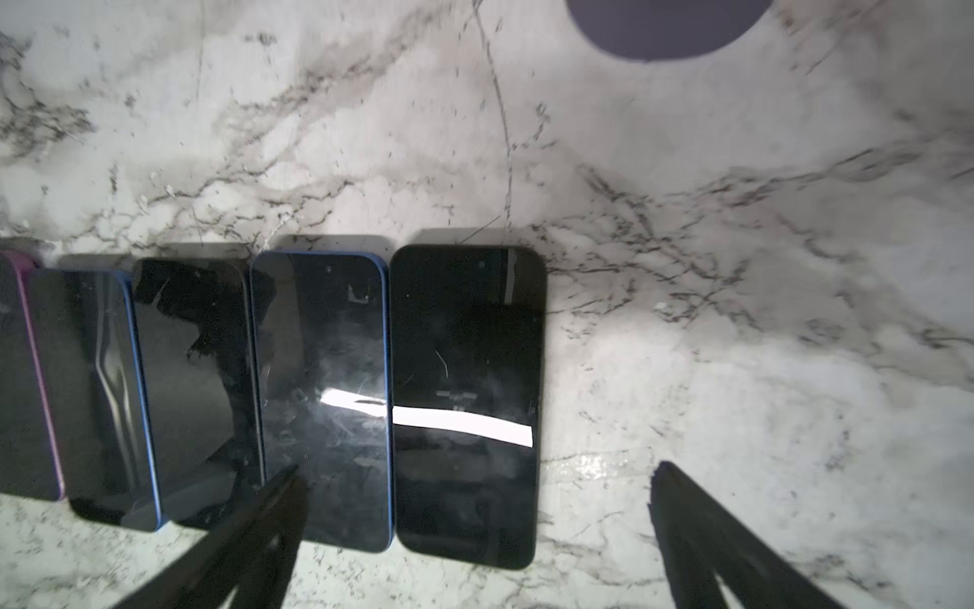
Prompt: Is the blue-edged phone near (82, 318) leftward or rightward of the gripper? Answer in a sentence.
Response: Relative to the gripper, the blue-edged phone near (82, 318) is on the left.

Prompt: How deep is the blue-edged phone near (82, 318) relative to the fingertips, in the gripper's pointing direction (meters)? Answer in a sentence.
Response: The along-axis distance from the fingertips to the blue-edged phone near (82, 318) works out to 0.103 m.

